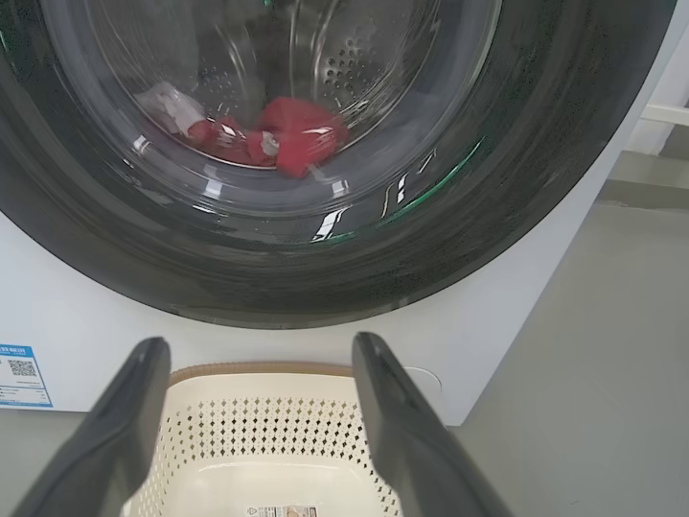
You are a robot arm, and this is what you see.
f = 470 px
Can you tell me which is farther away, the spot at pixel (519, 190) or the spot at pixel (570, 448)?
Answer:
The spot at pixel (570, 448).
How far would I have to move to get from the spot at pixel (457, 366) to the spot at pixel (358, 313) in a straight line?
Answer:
0.163 m.
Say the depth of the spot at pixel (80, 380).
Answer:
0.475 m.
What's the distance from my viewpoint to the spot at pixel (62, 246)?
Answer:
0.354 m.
